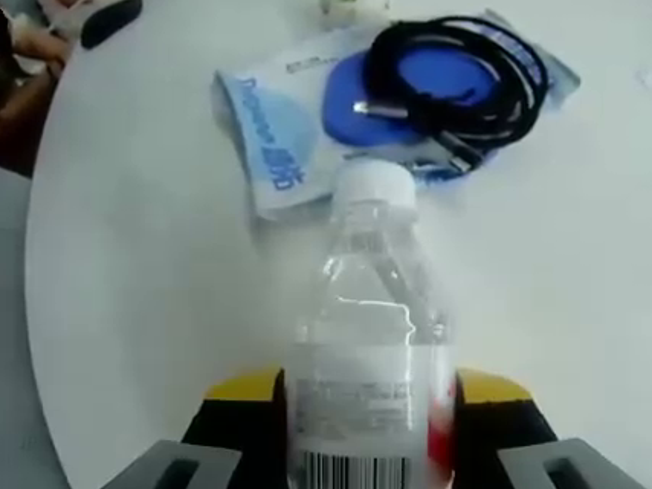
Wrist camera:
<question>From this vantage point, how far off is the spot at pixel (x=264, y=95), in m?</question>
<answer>Somewhere near 0.170 m.</answer>
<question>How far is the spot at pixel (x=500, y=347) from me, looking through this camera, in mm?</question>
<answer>122 mm, roughly.</answer>
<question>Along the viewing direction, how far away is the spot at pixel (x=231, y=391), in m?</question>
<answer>It's about 0.090 m away.</answer>
